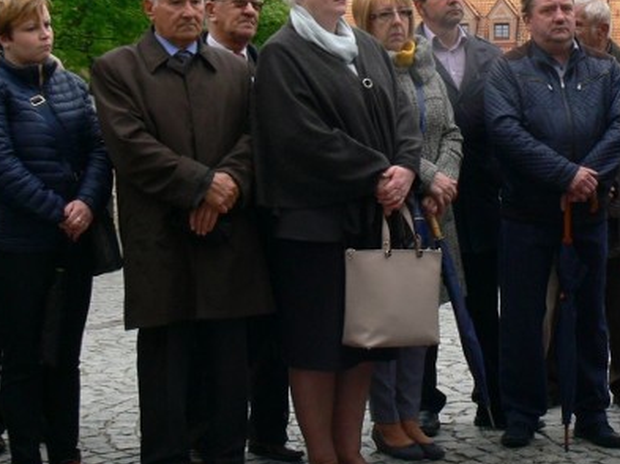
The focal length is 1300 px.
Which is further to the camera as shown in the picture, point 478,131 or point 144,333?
point 478,131

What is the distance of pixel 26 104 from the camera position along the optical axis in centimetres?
559

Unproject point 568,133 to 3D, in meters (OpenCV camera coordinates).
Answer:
(1.28, -0.49, 6.34)

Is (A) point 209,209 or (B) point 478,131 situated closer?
(A) point 209,209

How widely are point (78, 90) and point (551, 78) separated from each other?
7.56 feet

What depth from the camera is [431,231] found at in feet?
20.0

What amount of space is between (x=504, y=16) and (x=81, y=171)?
57.7 m

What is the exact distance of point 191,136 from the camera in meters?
5.55

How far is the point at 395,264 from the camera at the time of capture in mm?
5599

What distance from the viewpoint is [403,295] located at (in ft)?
18.3

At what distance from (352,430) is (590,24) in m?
3.08

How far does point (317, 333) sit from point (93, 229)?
3.52ft

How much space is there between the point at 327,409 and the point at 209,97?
1457mm

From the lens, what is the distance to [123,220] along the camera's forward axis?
5589 millimetres

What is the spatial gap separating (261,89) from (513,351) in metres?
1.94

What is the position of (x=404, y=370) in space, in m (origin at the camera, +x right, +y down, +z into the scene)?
(0.46, 0.67, 6.37)

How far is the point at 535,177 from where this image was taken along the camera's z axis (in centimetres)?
621

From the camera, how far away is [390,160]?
19.1 ft

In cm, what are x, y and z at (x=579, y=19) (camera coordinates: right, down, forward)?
(160, -126, 760)

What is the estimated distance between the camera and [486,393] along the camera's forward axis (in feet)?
22.0

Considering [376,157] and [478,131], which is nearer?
[376,157]
